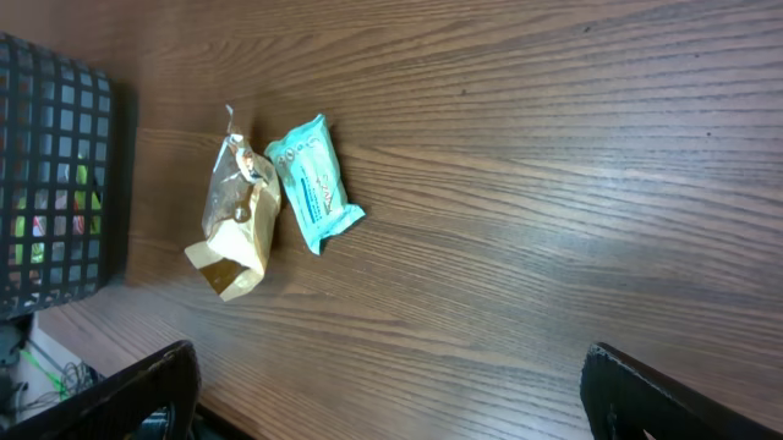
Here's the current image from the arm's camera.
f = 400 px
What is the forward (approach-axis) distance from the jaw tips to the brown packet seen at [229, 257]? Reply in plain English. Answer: The along-axis distance from the fingertips to the brown packet seen at [229, 257] works out to 290mm.
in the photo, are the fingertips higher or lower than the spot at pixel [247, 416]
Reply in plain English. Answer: The fingertips are higher in the photo.
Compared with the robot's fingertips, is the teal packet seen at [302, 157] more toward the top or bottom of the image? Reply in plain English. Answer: The teal packet seen at [302, 157] is nearer the top of the image than the robot's fingertips.
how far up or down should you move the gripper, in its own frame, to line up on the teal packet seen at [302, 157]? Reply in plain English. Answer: The gripper's vertical error to the teal packet seen at [302, 157], expressed in its own frame, is 40mm down.
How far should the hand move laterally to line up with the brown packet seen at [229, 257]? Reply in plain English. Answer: Lining my fingers up with the brown packet seen at [229, 257] takes a sideways move of 170mm left.
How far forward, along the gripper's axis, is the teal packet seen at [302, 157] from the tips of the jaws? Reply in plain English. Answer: Along the tool axis, the teal packet seen at [302, 157] sits beyond the tool tip by 323mm.
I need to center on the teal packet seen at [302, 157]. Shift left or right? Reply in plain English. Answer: To bring the tool in line with the teal packet seen at [302, 157], nudge it left.
